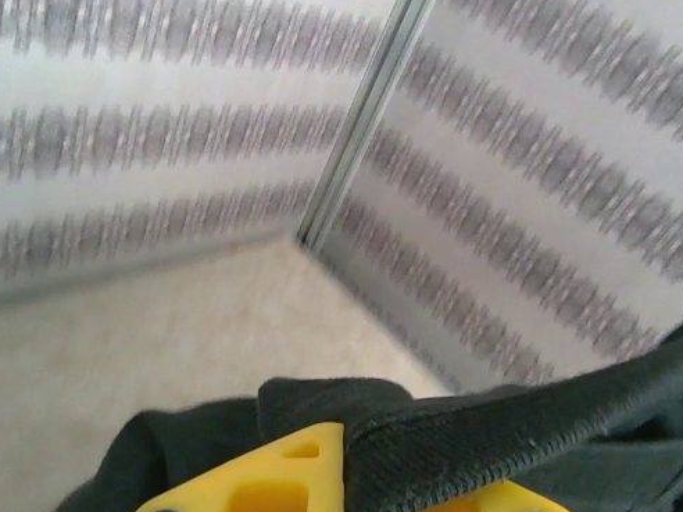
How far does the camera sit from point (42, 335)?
1.997 feet

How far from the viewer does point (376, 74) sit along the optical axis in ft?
2.662

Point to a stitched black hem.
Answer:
(539, 425)

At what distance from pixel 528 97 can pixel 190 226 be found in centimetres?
48.5

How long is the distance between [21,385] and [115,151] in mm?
262

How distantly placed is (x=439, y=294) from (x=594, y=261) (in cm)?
24.1

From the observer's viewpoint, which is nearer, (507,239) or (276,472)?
(276,472)

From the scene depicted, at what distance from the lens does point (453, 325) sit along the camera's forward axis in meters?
0.840

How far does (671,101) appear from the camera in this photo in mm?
589

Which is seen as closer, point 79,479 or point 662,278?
point 79,479

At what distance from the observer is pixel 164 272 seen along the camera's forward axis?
2.484ft

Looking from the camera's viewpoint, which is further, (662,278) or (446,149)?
(446,149)

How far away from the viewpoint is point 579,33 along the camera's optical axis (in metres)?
0.635

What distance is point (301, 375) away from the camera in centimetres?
71.1

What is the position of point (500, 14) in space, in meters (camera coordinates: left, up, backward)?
(-0.204, 0.309, -0.692)

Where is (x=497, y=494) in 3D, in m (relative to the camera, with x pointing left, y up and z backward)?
(-0.020, -0.030, -0.069)

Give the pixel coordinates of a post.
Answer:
(386, 85)

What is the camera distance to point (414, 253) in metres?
0.862

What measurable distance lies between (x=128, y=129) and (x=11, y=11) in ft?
0.548
